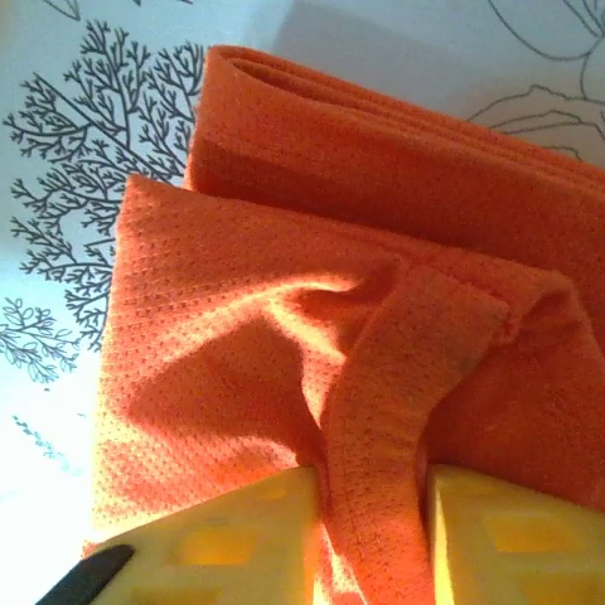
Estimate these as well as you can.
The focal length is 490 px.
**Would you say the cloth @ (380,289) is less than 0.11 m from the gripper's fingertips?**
Yes.

